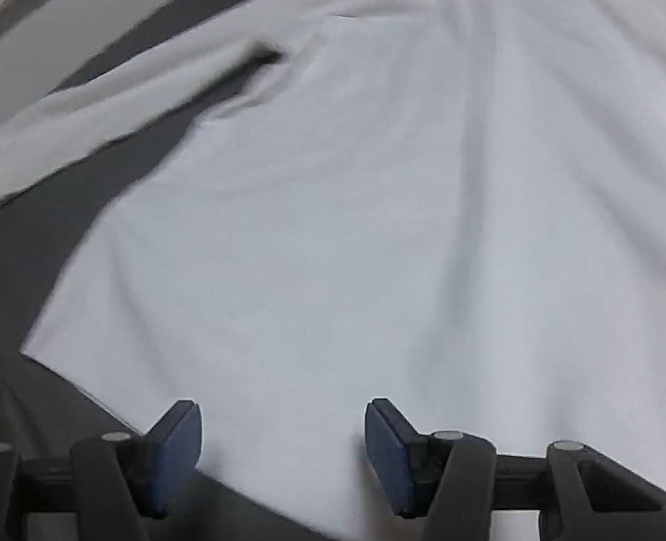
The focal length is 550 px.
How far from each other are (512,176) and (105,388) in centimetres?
20.0

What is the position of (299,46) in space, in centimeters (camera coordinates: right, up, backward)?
(-2.1, 15.2, -35.4)

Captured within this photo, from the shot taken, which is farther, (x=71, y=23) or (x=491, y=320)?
(x=71, y=23)

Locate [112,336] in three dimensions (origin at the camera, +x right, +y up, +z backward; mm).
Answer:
(-105, -31, -249)

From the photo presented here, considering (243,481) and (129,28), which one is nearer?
(243,481)

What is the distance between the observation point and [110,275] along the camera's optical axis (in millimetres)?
279

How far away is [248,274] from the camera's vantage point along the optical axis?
0.802 ft

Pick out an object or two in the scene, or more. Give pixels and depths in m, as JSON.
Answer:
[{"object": "dark grey bed sheet", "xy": [142, 140], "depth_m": 0.384}]

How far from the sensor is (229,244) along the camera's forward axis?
26.2 centimetres

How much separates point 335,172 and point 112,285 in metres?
0.129

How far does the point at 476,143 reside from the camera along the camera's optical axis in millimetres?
243

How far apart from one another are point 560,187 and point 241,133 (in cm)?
19.0

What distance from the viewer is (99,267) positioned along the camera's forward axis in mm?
285

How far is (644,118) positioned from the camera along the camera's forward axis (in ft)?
0.689

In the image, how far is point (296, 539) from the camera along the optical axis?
0.527 feet

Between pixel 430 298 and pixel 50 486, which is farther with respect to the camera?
pixel 430 298

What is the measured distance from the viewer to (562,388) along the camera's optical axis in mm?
160

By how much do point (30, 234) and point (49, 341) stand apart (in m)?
0.139
